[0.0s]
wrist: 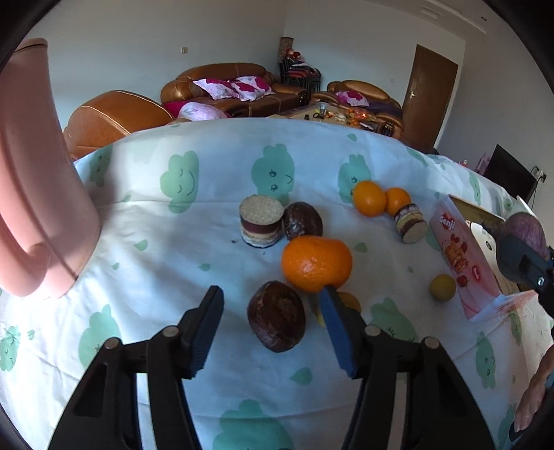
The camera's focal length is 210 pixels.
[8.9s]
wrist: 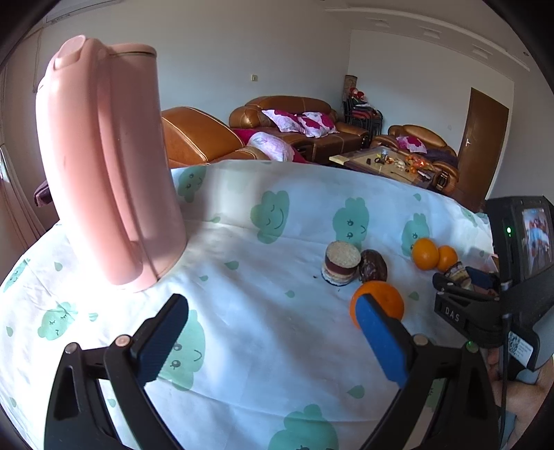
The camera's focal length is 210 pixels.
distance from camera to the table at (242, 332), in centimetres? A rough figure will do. About 15cm
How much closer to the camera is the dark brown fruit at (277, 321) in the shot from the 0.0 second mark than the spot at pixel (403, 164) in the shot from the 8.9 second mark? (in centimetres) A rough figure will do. 155cm
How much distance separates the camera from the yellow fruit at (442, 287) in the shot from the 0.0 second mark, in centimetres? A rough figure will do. About 14cm
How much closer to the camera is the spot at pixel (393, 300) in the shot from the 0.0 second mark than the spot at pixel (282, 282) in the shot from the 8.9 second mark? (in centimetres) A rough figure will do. 5cm
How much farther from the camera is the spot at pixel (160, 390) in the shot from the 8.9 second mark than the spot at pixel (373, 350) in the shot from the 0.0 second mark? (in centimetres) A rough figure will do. 4cm
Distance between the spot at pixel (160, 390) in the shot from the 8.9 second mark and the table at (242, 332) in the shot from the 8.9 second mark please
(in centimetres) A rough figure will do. About 8cm
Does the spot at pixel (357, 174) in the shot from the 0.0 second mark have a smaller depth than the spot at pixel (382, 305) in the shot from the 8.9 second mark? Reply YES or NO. NO
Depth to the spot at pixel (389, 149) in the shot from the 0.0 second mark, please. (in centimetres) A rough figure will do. About 22cm
